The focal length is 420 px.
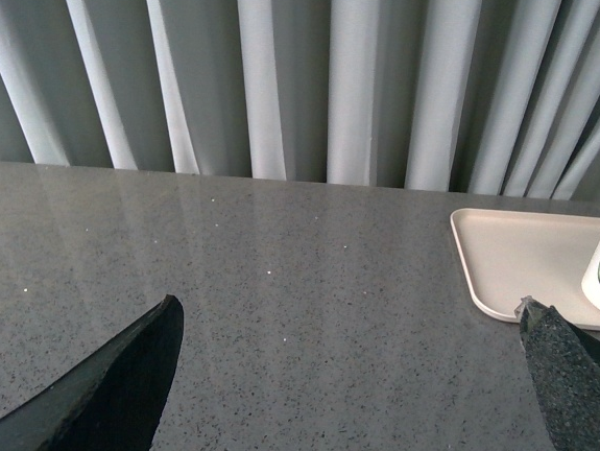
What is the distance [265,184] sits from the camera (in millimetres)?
698

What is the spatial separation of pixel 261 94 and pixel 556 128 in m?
0.436

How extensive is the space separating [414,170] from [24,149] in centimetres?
70.6

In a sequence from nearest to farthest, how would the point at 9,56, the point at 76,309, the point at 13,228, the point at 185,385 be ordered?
the point at 185,385
the point at 76,309
the point at 13,228
the point at 9,56

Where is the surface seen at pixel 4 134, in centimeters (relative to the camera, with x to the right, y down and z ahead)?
(-53.1, -16.4, 75.5)

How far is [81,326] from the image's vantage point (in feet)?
1.396

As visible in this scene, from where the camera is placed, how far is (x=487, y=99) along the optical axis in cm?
60.7

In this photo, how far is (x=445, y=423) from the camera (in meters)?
0.328

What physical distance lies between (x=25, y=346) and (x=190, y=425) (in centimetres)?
19.6

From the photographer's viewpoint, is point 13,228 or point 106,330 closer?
point 106,330

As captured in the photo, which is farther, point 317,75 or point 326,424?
point 317,75

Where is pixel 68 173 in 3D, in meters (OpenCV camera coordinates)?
(-0.408, -0.091, 0.739)

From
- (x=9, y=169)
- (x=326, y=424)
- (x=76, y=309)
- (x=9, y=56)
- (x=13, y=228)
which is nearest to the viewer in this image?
(x=326, y=424)

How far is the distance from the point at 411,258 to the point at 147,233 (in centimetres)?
35.3

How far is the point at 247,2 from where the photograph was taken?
54.4 cm

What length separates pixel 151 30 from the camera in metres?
0.612

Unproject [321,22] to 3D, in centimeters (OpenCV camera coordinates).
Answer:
(3.1, -28.8, 58.8)

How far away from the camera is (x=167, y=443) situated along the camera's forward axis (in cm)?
31.9

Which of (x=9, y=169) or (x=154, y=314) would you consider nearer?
(x=154, y=314)

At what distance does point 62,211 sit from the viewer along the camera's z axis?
0.628 meters

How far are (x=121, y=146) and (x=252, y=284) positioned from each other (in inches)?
15.79

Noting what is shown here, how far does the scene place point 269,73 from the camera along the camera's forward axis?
1.949 feet

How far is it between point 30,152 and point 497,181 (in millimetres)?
826
